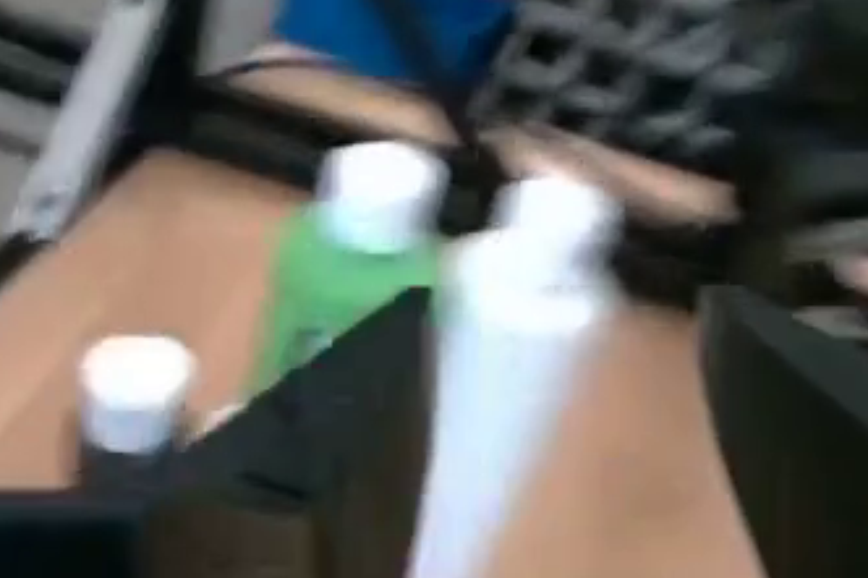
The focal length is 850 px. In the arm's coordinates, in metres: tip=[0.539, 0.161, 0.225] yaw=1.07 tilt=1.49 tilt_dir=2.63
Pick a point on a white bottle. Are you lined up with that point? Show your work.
White bottle: at (526, 299)
Where the gripper would land if lowered straight down: below the picture
Gap right in the picture: about 0.019 m
Gap up in the picture: about 0.115 m
Picture right, in the arm's axes = (cos(yaw), sin(yaw)) = (cos(1.07), sin(1.07)) = (0.480, 0.877)
Picture up, in the arm's axes = (-sin(yaw), cos(yaw)) = (-0.877, 0.480)
Move = gap right * picture right + gap up * picture up = 0.019 * (0.480, 0.877) + 0.115 * (-0.877, 0.480) = (-0.092, 0.072) m
Goal = tip + move = (0.539, 0.161) + (-0.092, 0.072) = (0.447, 0.233) m
Length of the move = sqrt((-0.092)^2 + 0.072^2) = 0.117 m
Lined up (within 0.02 m)? 0.117 >= 0.02, so no
